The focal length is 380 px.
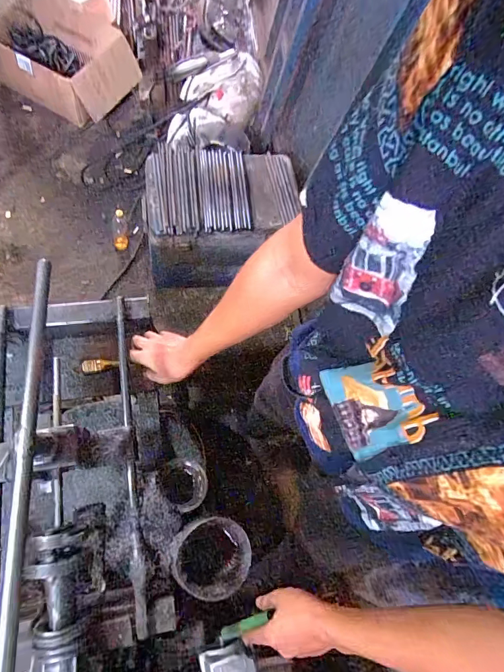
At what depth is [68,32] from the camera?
159.0 centimetres

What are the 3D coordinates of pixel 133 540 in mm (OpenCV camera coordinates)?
(-183, 305, 533)

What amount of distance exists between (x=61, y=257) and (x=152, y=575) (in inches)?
48.89

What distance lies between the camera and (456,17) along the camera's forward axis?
21.8 cm

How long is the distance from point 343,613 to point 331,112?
1481mm

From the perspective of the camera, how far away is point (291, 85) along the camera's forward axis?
1403mm

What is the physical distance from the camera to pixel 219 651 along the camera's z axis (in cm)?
57.0

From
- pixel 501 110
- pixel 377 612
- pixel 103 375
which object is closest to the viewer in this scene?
pixel 501 110

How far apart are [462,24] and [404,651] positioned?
19.42 inches

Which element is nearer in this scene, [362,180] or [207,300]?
[362,180]

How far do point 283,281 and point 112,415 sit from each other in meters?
0.411

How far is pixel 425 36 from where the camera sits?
0.237 meters

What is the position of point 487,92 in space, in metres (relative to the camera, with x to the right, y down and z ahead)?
(0.112, -0.121, 0.217)

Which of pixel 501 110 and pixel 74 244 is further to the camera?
pixel 74 244

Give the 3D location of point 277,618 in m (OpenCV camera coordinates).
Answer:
(0.025, 0.367, 0.497)

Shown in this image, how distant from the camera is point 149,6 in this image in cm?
177.9

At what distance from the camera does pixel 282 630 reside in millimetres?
491

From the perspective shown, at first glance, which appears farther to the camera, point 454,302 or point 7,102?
point 7,102

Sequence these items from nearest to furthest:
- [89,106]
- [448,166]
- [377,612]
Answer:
[448,166] → [377,612] → [89,106]

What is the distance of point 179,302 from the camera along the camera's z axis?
4.687 ft

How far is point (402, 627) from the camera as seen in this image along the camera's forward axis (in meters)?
0.406

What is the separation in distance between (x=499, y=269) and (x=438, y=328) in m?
0.059

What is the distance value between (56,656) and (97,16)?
2350 millimetres
